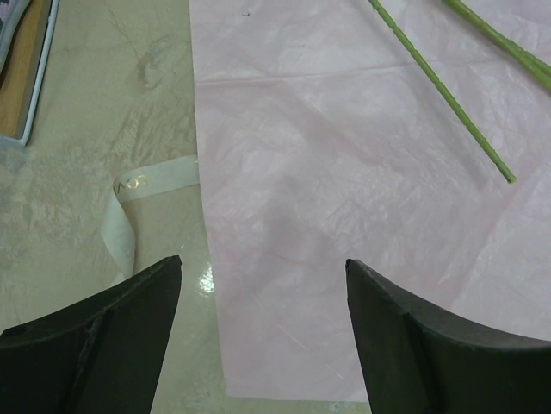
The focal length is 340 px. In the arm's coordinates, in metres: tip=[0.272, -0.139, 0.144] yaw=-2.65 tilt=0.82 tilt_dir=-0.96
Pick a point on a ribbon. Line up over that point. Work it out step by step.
Ribbon: pixel (119, 231)
Spot straight below the gripper: (288, 234)
Gap right in the picture ≈ -0.135 m
Gap up in the picture ≈ 0.003 m
Picture right, in the arm's axes = (cos(yaw), sin(yaw)) = (cos(-2.65), sin(-2.65)) = (-0.882, -0.472)
Picture up, in the arm's axes = (-sin(yaw), cos(yaw)) = (0.472, -0.882)
Move = gap right * picture right + gap up * picture up = -0.135 * (-0.882, -0.472) + 0.003 * (0.472, -0.882) = (0.120, 0.061) m
Target = tip + move = (0.272, -0.139) + (0.120, 0.061) = (0.392, -0.078) m
Length of the move = sqrt(0.120^2 + 0.061^2) = 0.135 m
Lined up before the move (within 0.02 m)? 0.135 >= 0.02, so no
